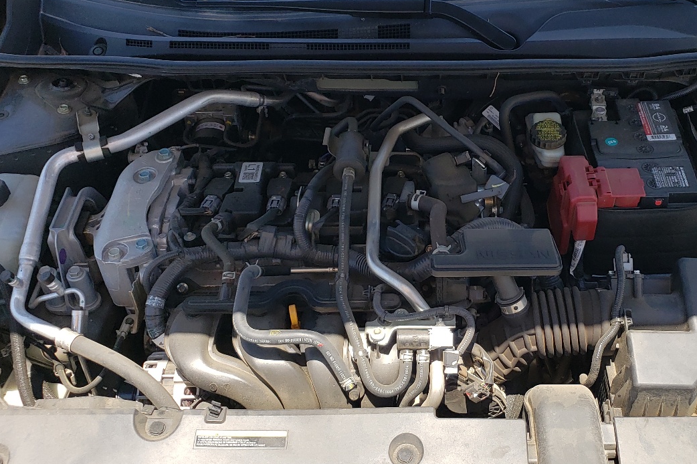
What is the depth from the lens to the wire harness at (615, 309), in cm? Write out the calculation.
Opposite edges: (624, 248), (586, 386)
Physical size parallel to the image plane ≈ 20.6 cm
Size in pixels = √((624 - 586)² + (386 - 248)²) = 143 px
Focal length ≈ 800 px
Depth = focal length × physical size / size in pixels = 800 × 20.6 / 143 = 115.2 cm
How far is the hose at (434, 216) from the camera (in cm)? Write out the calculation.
Opposite edges: (415, 192), (444, 246)
Physical size parallel to the image plane ≈ 9.2 cm
Size in pixels = √((444 - 415)² + (246 - 192)²) = 61 px
Depth = focal length × physical size / size in pixels = 800 × 9.2 / 61 = 120.7 cm
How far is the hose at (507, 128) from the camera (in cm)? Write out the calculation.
Opposite edges: (501, 139), (559, 96)
Physical size parallel to the image plane ≈ 11.8 cm
Size in pixels = √((559 - 501)² + (139 - 96)²) = 72 px
Depth = focal length × physical size / size in pixels = 800 × 11.8 / 72 = 131.1 cm
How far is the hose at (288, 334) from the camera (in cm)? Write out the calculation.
Opposite edges: (240, 275), (356, 399)
Physical size parallel to the image plane ≈ 23.9 cm
Size in pixels = √((356 - 240)² + (399 - 275)²) = 170 px
Depth = focal length × physical size / size in pixels = 800 × 23.9 / 170 = 112.5 cm
